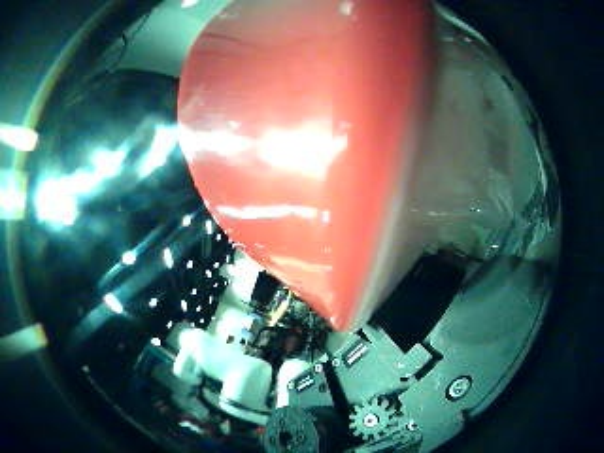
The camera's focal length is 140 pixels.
**What's the distance from my viewpoint to the spot at (178, 272)? Use a full sentence.**
From the viewpoint of this photo, the spot at (178, 272) is 3.14 m away.

**Estimate depth: the spot at (184, 201). Use a full sentence.**
The range from the camera to the spot at (184, 201) is 2.79 m.

**The spot at (182, 299) and the spot at (172, 187): which of them is farther from the lens? Use a full sentence.**
As for the spot at (182, 299) and the spot at (172, 187), the farther away is the spot at (182, 299).

**What depth would a depth sensor at the camera report for the spot at (185, 219)? Use a full sentence.**
The distance from the camera to the spot at (185, 219) is 3.02 m.

**Tell me how much more distant the spot at (189, 189) is than the spot at (178, 182). Use a full sentence.**
The distance from the camera to the spot at (189, 189) exceeds that to the spot at (178, 182) by 0.39 m.

**distance from the spot at (184, 201) to the spot at (178, 182)? Use a full sentence.**
Measured in 3D, the distance from the spot at (184, 201) to the spot at (178, 182) is 0.51 m.

**How much is the distance from the spot at (185, 219) to the spot at (178, 272)? Use a full sentence.**
The distance of the spot at (185, 219) from the spot at (178, 272) is about 1.61 m.

